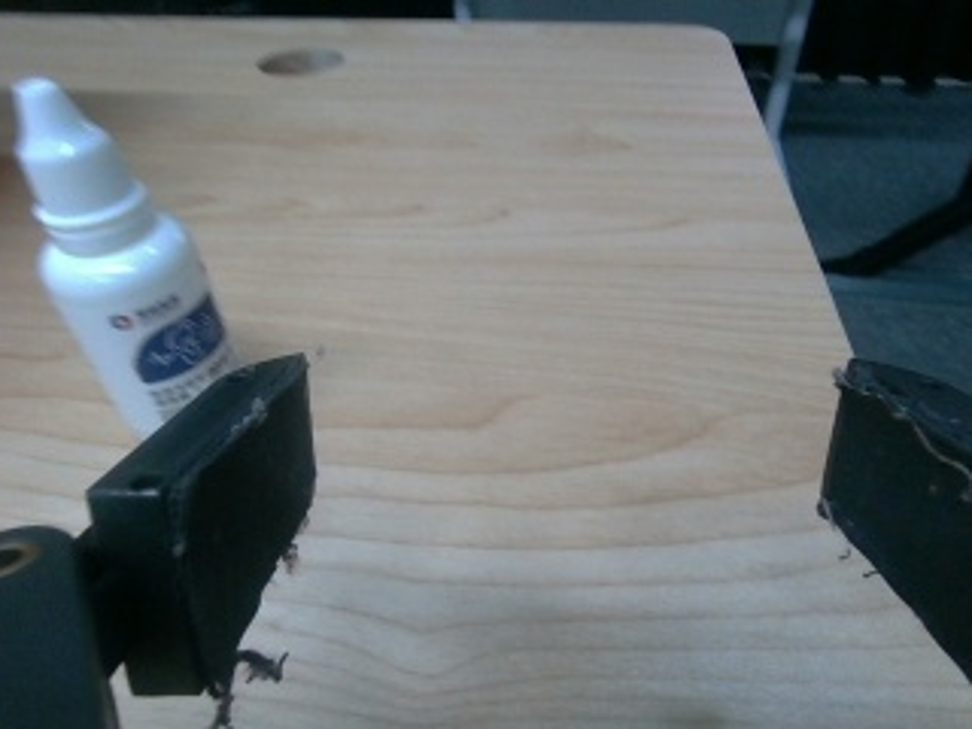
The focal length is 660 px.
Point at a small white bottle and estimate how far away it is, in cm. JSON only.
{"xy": [123, 268], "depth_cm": 13.4}
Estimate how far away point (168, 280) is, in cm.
14.0
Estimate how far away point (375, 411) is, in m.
0.17
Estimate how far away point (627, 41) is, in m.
0.41
